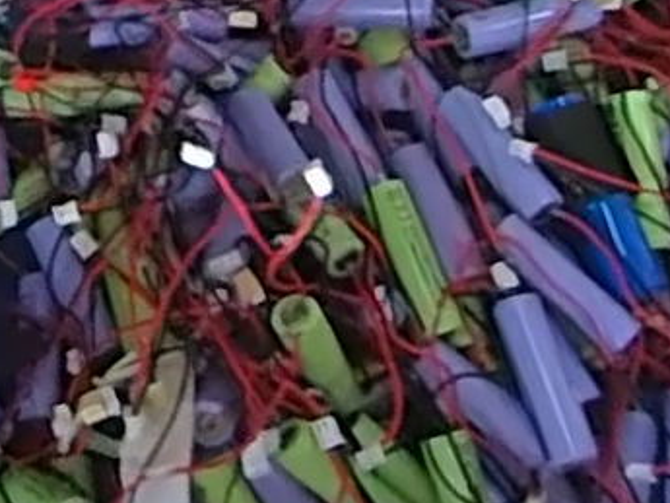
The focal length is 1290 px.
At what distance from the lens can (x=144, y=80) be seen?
16.58 inches

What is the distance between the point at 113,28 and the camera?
0.43m

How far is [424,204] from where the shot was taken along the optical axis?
0.40 m

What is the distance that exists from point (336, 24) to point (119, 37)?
75 millimetres

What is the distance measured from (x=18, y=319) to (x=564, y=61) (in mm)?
200

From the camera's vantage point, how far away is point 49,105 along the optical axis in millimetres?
419

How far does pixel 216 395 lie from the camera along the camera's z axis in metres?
0.37

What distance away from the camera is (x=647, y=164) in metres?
0.40

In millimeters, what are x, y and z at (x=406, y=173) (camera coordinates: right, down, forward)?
(22, -25, 407)

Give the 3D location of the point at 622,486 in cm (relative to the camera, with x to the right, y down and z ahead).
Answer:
(8.2, 6.7, 38.1)

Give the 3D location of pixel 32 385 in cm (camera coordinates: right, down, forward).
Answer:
(-9.6, 4.3, 40.4)

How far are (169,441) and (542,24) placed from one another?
0.18 meters

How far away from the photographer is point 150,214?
0.39 meters

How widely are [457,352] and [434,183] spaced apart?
0.06 metres

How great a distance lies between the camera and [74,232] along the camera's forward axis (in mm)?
407

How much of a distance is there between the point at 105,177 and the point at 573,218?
148 mm

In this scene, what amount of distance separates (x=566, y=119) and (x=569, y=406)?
88 millimetres

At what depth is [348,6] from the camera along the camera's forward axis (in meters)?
0.44
